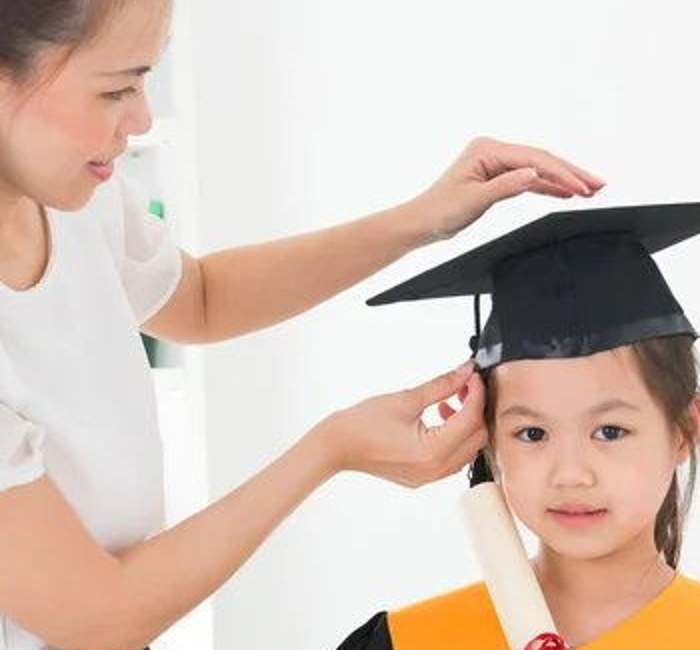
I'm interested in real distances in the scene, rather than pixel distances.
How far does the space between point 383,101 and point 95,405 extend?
1377 mm

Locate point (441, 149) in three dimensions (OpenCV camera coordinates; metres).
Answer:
(0.13, -0.26, 2.52)

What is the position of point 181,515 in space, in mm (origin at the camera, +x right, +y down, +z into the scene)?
(-322, 362, 3300)

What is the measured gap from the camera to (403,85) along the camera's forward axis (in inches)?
104

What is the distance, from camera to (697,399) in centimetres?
141

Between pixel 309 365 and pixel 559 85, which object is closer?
pixel 559 85

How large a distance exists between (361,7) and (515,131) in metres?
0.63

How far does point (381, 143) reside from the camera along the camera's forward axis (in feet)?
8.99

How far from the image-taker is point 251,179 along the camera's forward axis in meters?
3.31

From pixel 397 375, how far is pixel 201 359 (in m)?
0.58

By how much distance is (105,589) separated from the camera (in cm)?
136

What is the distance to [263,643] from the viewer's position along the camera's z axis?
11.2 feet

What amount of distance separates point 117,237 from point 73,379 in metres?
0.26

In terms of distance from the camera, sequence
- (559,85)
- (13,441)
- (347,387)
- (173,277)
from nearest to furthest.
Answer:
(13,441)
(173,277)
(559,85)
(347,387)

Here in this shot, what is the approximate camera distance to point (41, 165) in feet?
4.45

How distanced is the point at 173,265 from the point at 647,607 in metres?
0.61

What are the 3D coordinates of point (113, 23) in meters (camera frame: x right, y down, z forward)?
(-0.18, -0.23, 1.33)

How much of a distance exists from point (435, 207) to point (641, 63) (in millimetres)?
399

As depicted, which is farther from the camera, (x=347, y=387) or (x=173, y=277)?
(x=347, y=387)

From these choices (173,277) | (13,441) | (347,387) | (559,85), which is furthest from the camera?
(347,387)

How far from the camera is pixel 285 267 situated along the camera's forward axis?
5.96 feet

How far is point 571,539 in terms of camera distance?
1.37 meters

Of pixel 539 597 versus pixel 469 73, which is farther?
pixel 469 73
